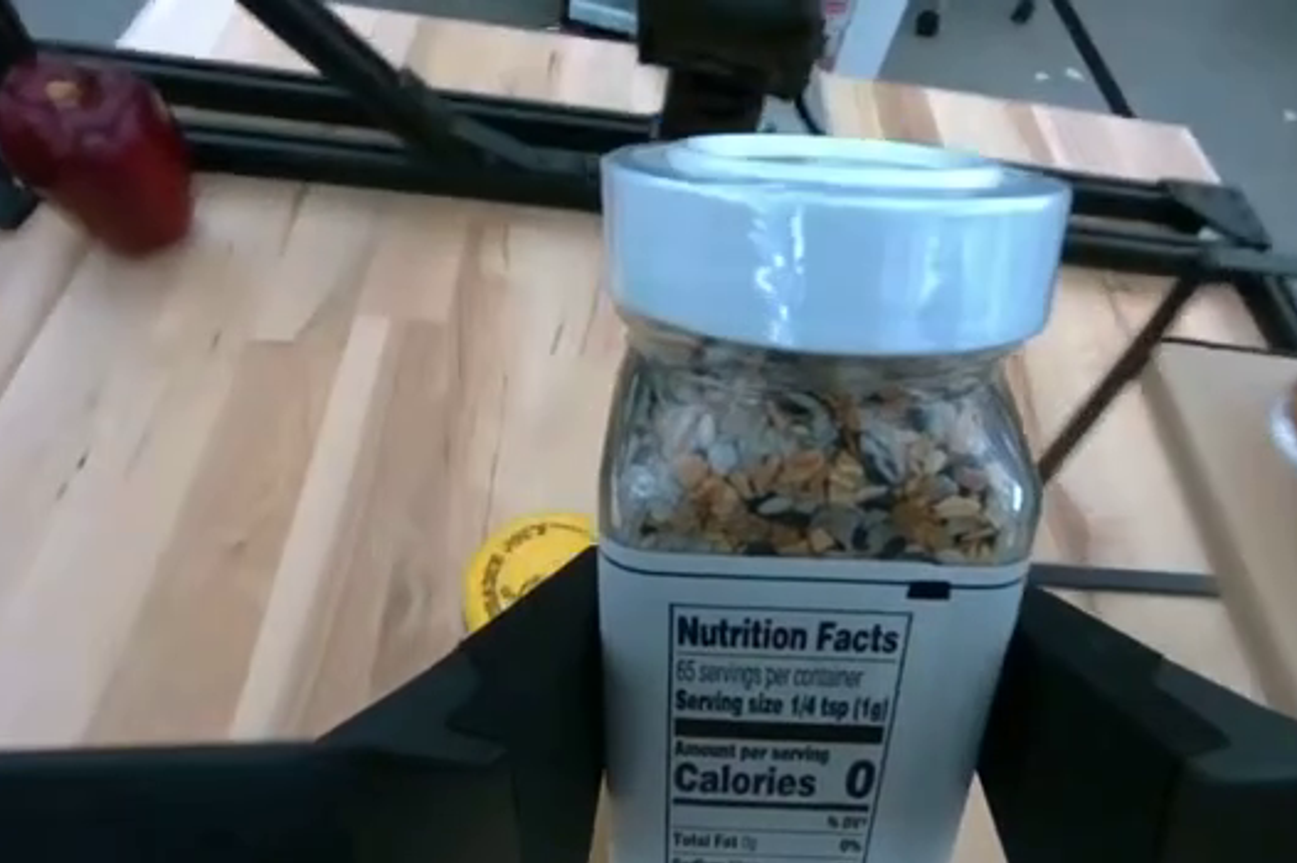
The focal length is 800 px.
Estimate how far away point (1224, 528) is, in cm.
22.3
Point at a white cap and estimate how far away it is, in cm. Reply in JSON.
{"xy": [814, 245], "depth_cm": 6.3}
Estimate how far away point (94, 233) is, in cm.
38.0
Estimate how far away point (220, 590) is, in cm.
31.1
